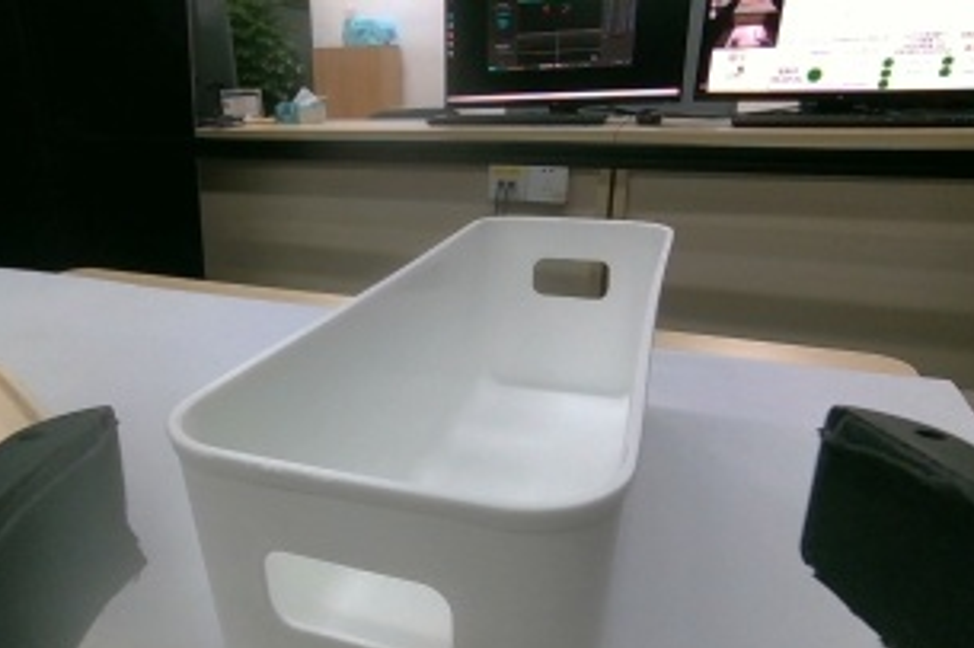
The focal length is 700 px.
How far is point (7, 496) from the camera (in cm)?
6.7
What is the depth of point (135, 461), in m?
0.332
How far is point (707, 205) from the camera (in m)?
1.415
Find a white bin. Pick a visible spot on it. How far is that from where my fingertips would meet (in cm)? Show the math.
Where the fingertips would meet: at (456, 421), depth: about 11.2 cm
White bin: at (410, 454), depth: about 30.2 cm
Forward = object depth - fingertip depth = 30.2 - 11.2 = 19.0 cm
Right of the fingertips: about -0.5 cm
Down from the fingertips: about 2.5 cm
Distance = sqrt(forward^2 + right^2 + down^2) = sqrt(19.0^2 + (-0.5)^2 + 2.5^2) = 19.2 cm
